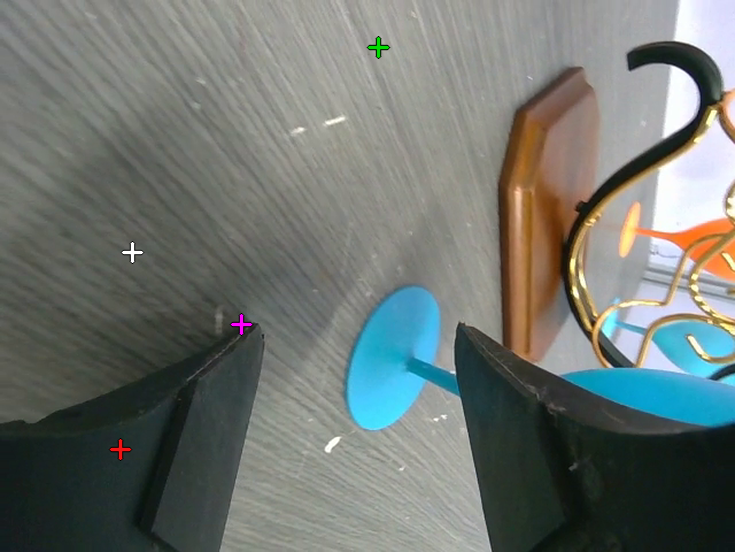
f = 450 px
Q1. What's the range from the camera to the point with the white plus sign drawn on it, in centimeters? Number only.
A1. 11.6

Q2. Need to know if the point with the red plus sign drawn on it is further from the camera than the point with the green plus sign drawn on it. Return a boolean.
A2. false

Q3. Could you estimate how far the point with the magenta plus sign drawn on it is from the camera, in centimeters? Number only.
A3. 14.9

